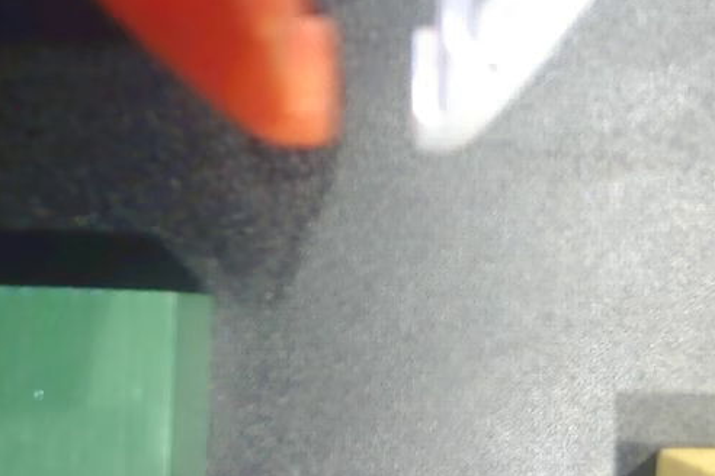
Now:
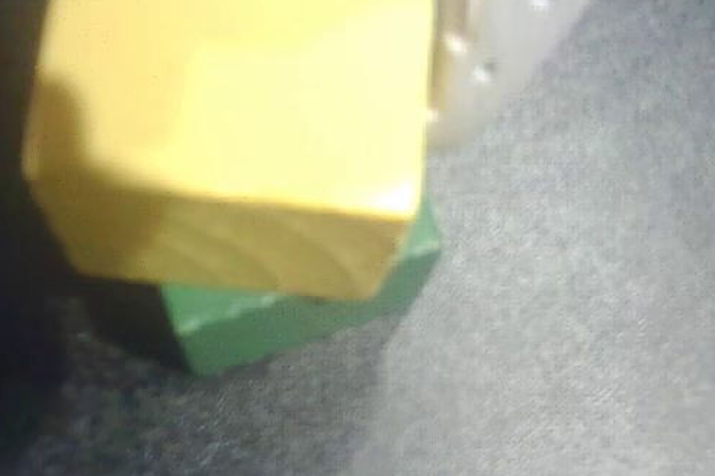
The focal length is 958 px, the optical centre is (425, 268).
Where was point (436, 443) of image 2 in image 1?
[299, 435]
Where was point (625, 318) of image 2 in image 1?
[447, 390]
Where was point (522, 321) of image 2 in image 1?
[380, 370]
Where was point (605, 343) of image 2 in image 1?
[429, 402]
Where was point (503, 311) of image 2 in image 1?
[369, 359]
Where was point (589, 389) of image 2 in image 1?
[409, 429]
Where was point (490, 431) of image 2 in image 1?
[336, 437]
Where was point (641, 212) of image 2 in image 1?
[482, 322]
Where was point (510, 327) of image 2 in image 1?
[371, 371]
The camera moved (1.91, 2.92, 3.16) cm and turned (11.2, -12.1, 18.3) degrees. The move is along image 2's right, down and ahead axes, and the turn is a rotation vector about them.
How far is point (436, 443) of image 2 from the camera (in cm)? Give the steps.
In image 1: (299, 435)
Lens distortion: small
Corrected for the turn = (299, 435) rotated by (-11.2, 12.1, -18.3) degrees = (591, 636)
Shift in y = 636 - 443 = 193 px
Pixels from centre = 636 - 268 = 368 px
Depth = (focal length * move down - pixels from centre * move ahead) / shift = (958 * 2.92 - 368 * 3.16) / 193 = (2797.36 - 1162.88) / 193 = 1634.48 / 193 = 8.5 cm
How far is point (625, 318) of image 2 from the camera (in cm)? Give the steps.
In image 1: (447, 390)
Lens distortion: small
Corrected for the turn = (447, 390) rotated by (-11.2, 12.1, -18.3) degrees = (728, 544)
Shift in y = 544 - 318 = 226 px
Pixels from centre = 544 - 268 = 276 px
Depth = (focal length * move down - pixels from centre * move ahead) / shift = (958 * 2.92 - 276 * 3.16) / 226 = (2797.36 - 872.16) / 226 = 1925.2 / 226 = 8.5 cm
